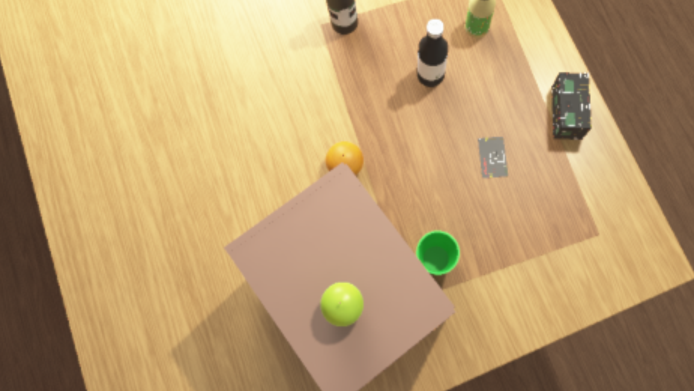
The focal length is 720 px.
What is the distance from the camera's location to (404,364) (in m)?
1.392

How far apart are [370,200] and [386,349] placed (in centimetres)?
23.3

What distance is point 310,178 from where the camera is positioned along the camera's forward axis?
148.5cm

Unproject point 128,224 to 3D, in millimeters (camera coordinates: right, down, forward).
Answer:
(-430, 55, 1493)

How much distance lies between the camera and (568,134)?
1427mm

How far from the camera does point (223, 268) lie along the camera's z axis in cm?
145.9

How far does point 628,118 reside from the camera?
2.410m

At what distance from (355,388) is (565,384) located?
1342mm

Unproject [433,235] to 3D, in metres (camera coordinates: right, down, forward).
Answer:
(0.164, 0.075, 1.358)

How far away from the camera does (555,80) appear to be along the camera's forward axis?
4.758 ft

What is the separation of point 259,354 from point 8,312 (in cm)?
135.3

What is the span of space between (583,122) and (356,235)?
54.1 centimetres

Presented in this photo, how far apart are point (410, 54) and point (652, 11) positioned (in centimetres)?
142.4

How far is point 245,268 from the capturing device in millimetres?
1172

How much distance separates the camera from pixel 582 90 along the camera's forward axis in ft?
4.584

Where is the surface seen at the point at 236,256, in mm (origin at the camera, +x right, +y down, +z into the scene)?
(-172, 94, 1177)

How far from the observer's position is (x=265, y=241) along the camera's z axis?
117.9cm
